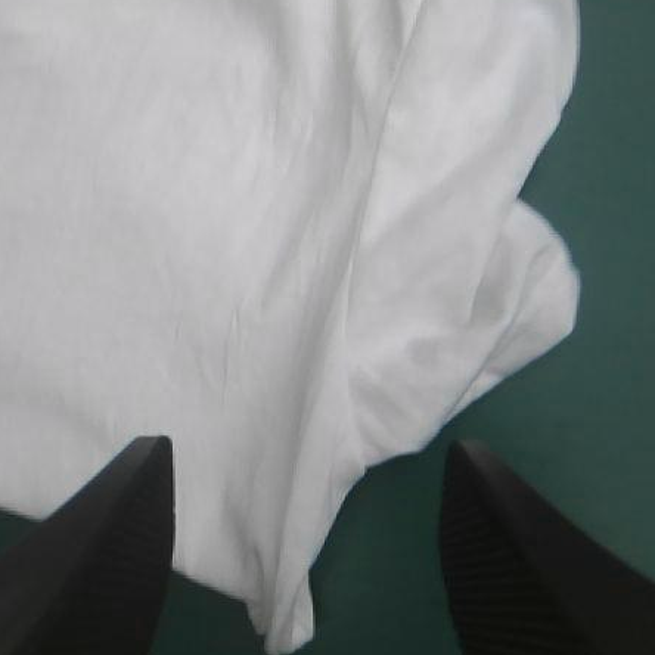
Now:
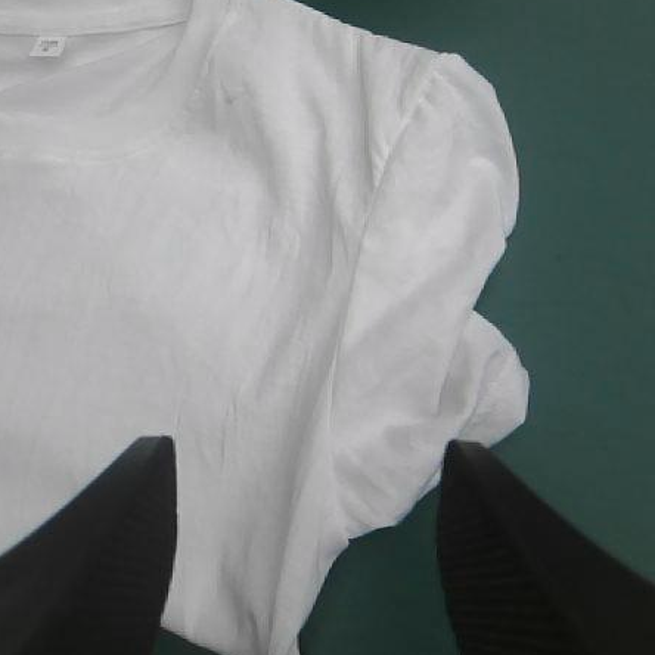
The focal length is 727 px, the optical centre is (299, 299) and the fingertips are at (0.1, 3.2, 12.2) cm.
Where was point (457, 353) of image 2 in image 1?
[496, 251]
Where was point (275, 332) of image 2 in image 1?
[283, 231]
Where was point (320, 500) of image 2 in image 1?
[334, 424]
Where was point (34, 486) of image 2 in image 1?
[20, 408]
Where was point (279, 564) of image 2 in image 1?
[287, 496]
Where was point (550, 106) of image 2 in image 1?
out of view
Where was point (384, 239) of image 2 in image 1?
[412, 112]
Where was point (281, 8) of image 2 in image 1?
out of view
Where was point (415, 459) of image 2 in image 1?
[443, 376]
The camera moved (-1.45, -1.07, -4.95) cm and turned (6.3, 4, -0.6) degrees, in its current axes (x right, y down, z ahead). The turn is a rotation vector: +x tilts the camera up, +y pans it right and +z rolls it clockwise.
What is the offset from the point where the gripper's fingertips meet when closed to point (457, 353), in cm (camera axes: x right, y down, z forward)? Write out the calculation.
In image 1: (496, 251)
Lens distortion: small
With the camera's turn undone = (496, 251) rotated by (-6.3, -4, 0.6) degrees = (442, 333)
Shift in y = 333 - 353 = -20 px
Pixels from centre = 333 - 299 = 34 px
Depth = (focal length * move down - pixels from centre * move ahead) / shift = (727 * (-1.07) - 34 * (-4.95)) / (-20) = (-777.89 - (-168.3)) / (-20) = -609.59 / (-20) = 30.5 cm
Right of the camera = (x - centre x) * depth / focal length = (457 - 299) * 30.5 / 727 = 6.6 cm
Down from the camera = (y - centre y) * depth / focal length = (353 - 299) * 30.5 / 727 = 2.3 cm
Offset = (right, down, depth) - fingertips = (6.6, 2.3, 30.5) - (0.1, 3.2, 12.2) = (6.5, -0.9, 18.3) cm
If I closed now, would that point be between the fingertips? no
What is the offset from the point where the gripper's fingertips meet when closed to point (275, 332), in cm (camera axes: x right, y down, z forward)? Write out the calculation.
In image 1: (283, 231)
Lens distortion: small
With the camera's turn undone = (283, 231) rotated by (-6.3, -4, 0.6) degrees = (232, 311)
Shift in x = 232 - 275 = -43 px
Pixels from centre = 232 - 299 = -67 px
Depth = (focal length * move right - pixels from centre * move ahead) / shift = (727 * (-1.45) - (-67) * (-4.95)) / (-43) = (-1054.15 - 331.65) / (-43) = -1385.8 / (-43) = 32.2 cm
Right of the camera = (x - centre x) * depth / focal length = (275 - 299) * 32.2 / 727 = -1.1 cm
Down from the camera = (y - centre y) * depth / focal length = (332 - 299) * 32.2 / 727 = 1.5 cm
Offset = (right, down, depth) - fingertips = (-1.1, 1.5, 32.2) - (0.1, 3.2, 12.2) = (-1.2, -1.7, 20.0) cm
If I closed now, would that point be between the fingertips? no
